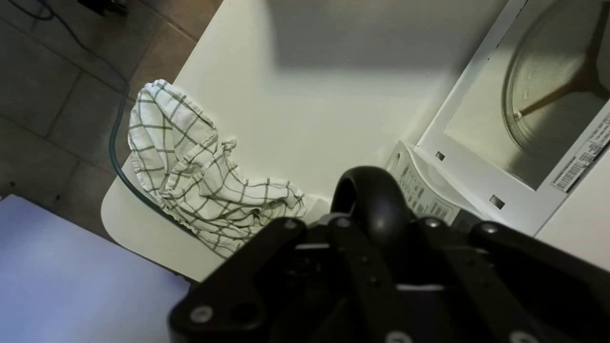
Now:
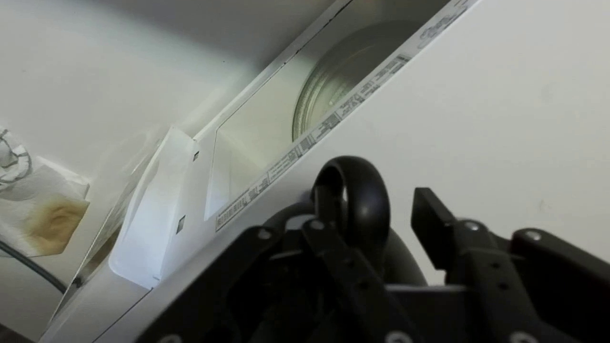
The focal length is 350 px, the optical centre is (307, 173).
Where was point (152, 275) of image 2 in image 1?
hidden
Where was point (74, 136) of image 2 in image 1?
[330, 172]
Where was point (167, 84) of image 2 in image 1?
[389, 109]
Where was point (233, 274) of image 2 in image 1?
on the gripper
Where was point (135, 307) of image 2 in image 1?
hidden
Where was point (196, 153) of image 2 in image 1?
[437, 154]
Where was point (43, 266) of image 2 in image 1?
hidden
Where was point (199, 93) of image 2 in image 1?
[413, 107]
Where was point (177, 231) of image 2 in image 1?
[499, 207]
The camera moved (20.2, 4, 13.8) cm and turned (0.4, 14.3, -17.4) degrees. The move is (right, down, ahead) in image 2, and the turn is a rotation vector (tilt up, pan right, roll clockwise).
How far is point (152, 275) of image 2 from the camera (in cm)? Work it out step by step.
In image 1: hidden, so can't triangulate
Estimated depth ≈ 25.0 cm
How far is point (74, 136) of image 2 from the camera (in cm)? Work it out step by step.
In image 1: (330, 172)
Lens distortion: small
Corrected for the turn = (330, 172) rotated by (-0.4, -14.3, 17.4) degrees = (242, 168)
Disparity in x = 242 − 74 = 168 px
Pixels from centre = 242 − 307 = -65 px
Depth = (focal length × move right − pixels from centre × move ahead) / disparity = (350 × 20.2 − (-65) × 13.8) / 168 = (7070 − (-897)) / 168 = 7967 / 168 = 47.4 cm
